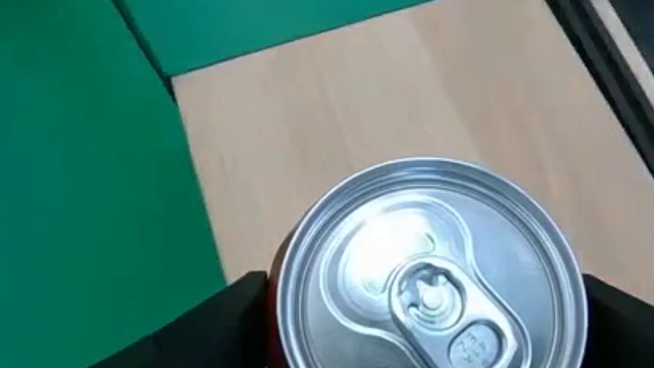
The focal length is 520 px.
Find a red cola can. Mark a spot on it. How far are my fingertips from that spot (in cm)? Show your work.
Where the fingertips would meet: pixel (421, 295), depth: about 10.9 cm
Red cola can: pixel (432, 311), depth: about 9.1 cm
Ahead = object depth - fingertip depth = 9.1 - 10.9 = -1.8 cm
Right of the fingertips: about 0.0 cm
Down from the fingertips: about 0.0 cm
Straight-line distance = sqrt(ahead^2 + right^2 + down^2) = sqrt((-1.8)^2 + 0.0^2 + 0.0^2) = 1.8 cm
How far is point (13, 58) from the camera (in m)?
0.311
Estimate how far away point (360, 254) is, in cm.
9.5
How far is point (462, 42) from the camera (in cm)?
26.4
